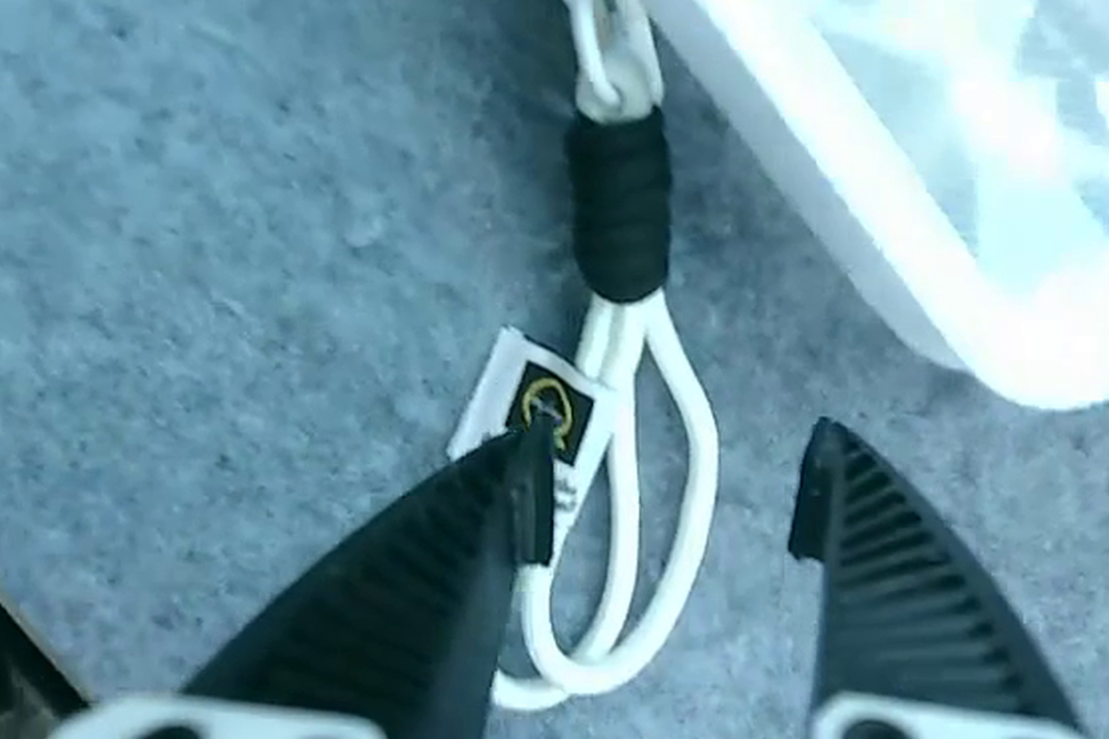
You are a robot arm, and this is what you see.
### In the real world, how wide is the black bead? Use a full sentence.
The width across the black bead works out to 0.017 m.

### How long is the black bead physically? Use a full sentence.
Taking its longest dimension, the black bead measures about 0.031 m.

### What's the distance to the black bead from the camera position? Use a full sentence.
The distance between the camera and the black bead comes out to 0.152 m.

